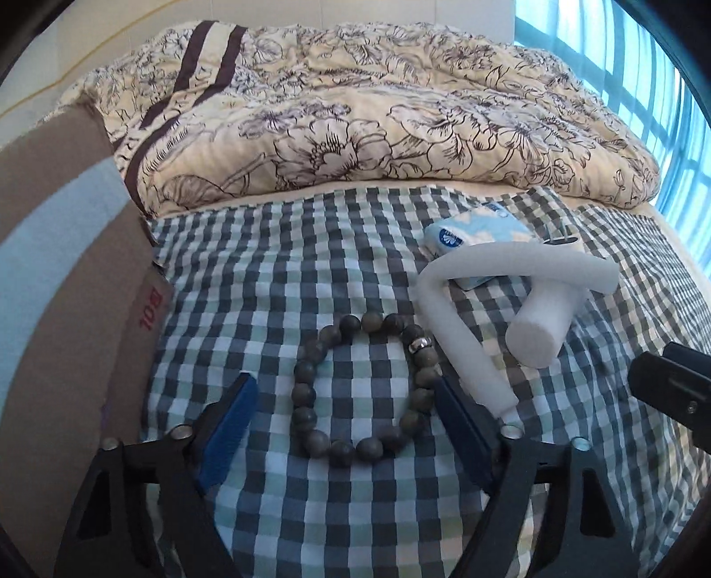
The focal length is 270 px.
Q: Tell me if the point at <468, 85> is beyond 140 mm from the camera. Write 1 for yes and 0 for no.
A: 1
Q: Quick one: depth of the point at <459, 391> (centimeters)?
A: Approximately 10 cm
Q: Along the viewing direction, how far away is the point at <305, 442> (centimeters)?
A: Approximately 11 cm
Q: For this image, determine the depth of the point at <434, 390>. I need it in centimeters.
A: Approximately 12 cm
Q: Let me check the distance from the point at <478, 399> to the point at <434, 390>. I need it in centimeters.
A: Approximately 2 cm
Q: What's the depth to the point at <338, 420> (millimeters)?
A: Approximately 118 mm
